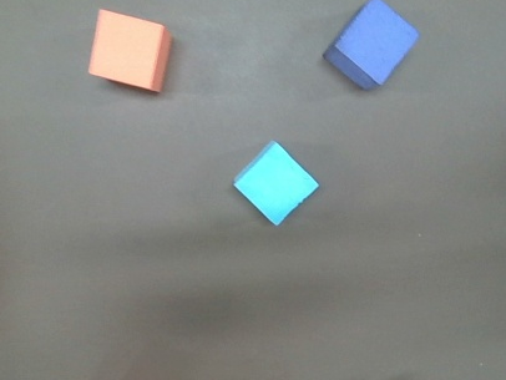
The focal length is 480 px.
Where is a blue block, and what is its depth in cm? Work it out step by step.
Pixel: (377, 38)
Edges: (348, 25), (396, 64)
Span in the image = sqrt((396 - 348)^2 + (64 - 25)^2) = 62 px
Physical span ≈ 5.9 cm
Depth = focal length * physical span / span in the image = 480 * 5.9 / 62 = 45.7 cm
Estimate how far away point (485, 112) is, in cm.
52.5
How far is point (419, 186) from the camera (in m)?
0.542
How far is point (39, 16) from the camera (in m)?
0.500
